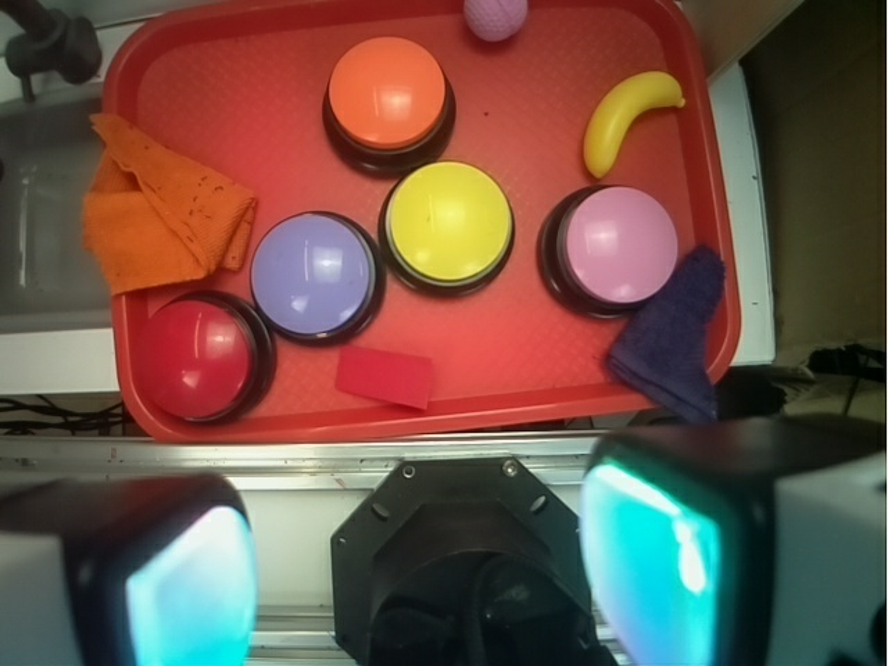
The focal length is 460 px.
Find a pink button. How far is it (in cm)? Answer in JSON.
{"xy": [619, 246], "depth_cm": 26.9}
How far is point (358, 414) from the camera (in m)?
0.29
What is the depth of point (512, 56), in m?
0.31
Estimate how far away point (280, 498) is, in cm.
29.0
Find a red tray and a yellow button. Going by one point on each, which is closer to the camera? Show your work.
Red tray: pixel (555, 382), depth ≈ 30.1 cm
Yellow button: pixel (447, 222), depth ≈ 27.0 cm
Depths: 27.0 < 30.1
Closer: yellow button
